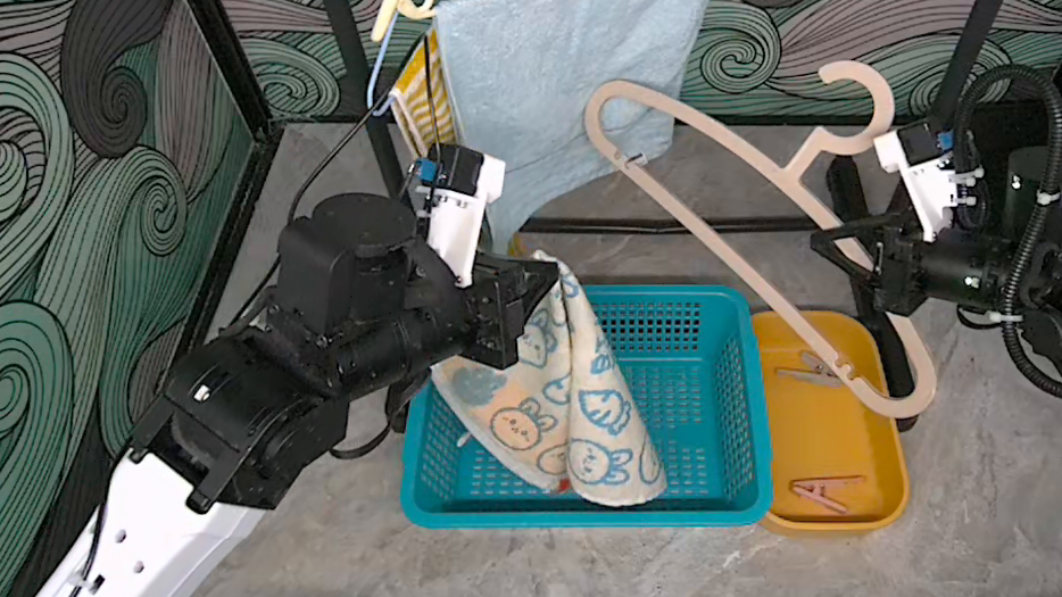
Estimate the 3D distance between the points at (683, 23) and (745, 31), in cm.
41.2
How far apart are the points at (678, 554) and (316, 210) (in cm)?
57.4
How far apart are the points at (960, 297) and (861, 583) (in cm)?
36.7
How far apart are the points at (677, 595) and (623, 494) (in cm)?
16.1
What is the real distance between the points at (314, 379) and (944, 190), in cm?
47.2
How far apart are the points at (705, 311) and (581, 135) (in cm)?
25.1
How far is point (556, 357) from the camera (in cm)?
68.4
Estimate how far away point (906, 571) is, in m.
0.833
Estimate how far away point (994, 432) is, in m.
0.923
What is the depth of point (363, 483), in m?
0.891
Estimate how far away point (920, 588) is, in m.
0.821
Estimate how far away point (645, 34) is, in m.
0.775
